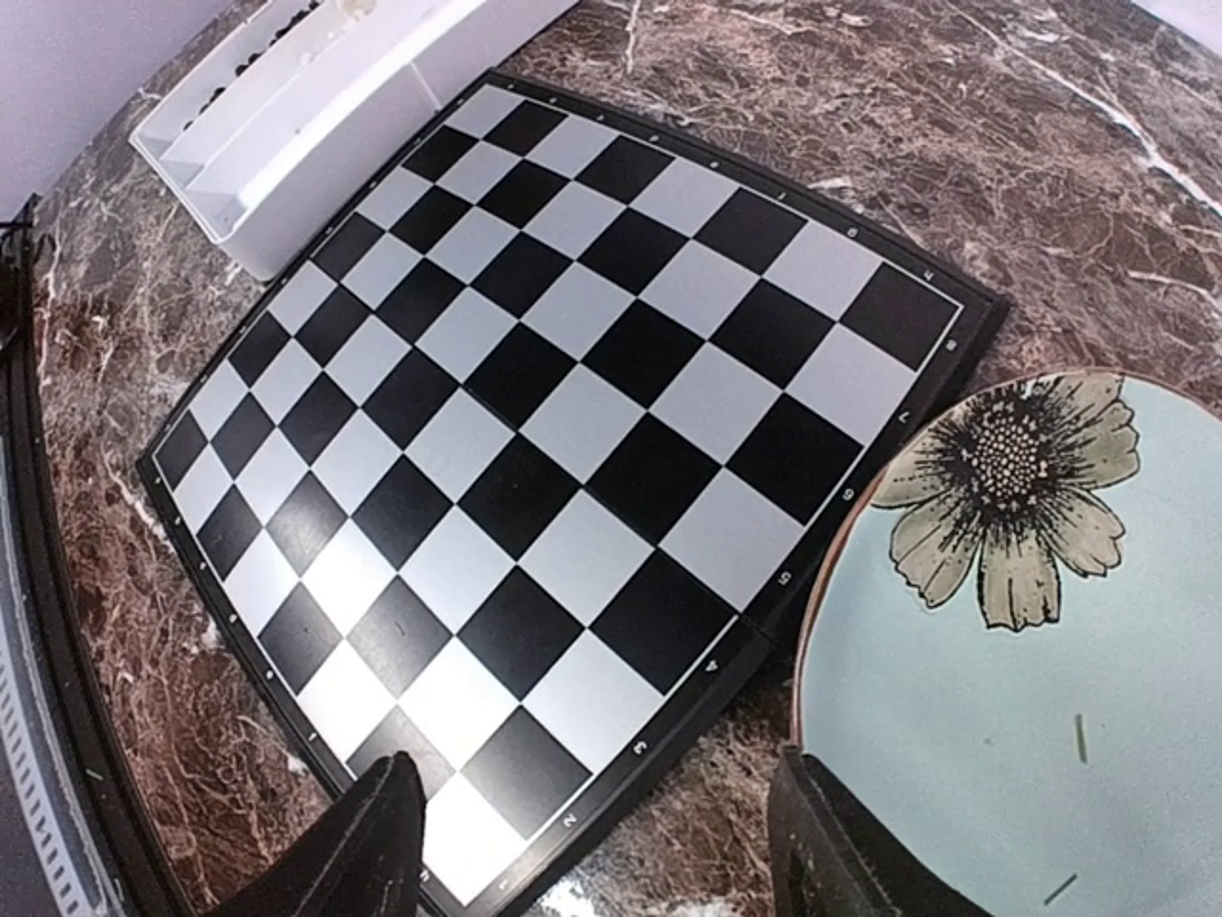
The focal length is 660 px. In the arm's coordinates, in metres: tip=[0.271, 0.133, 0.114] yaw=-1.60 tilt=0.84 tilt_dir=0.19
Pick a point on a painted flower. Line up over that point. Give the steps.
Painted flower: at (995, 486)
Spot straight below the gripper: (674, 749)
Gap right in the image ≈ 0.105 m
Gap up in the image ≈ 0.071 m
Image right, in the arm's axes = (cos(yaw), sin(yaw)) = (cos(-1.60), sin(-1.60)) = (-0.029, -1.000)
Image up, in the arm's axes = (-sin(yaw), cos(yaw)) = (1.000, -0.029)
Move = gap right · image right + gap up · image up = 0.105 · (-0.029, -1.000) + 0.071 · (1.000, -0.029) = (0.068, -0.107) m
Target = tip + move = (0.271, 0.133) + (0.068, -0.107) = (0.339, 0.026) m
Length of the move = √(0.068² + (-0.107)²) = 0.127 m
Already lined up (within 0.02 m)? 0.127 ≥ 0.02, so no
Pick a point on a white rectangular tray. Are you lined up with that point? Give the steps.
White rectangular tray: at (264, 157)
Spot straight below the gripper: (674, 749)
Gap right in the image ≈ -0.238 m
Gap up in the image ≈ 0.321 m
Image right, in the arm's axes = (cos(yaw), sin(yaw)) = (cos(-1.60), sin(-1.60)) = (-0.029, -1.000)
Image up, in the arm's axes = (-sin(yaw), cos(yaw)) = (1.000, -0.029)
Move = gap right · image right + gap up · image up = -0.238 · (-0.029, -1.000) + 0.321 · (1.000, -0.029) = (0.328, 0.229) m
Target = tip + move = (0.271, 0.133) + (0.328, 0.229) = (0.599, 0.362) m
Length of the move = √(0.328² + 0.229²) = 0.400 m
Lined up (within 0.02 m)? 0.400 ≥ 0.02, so no
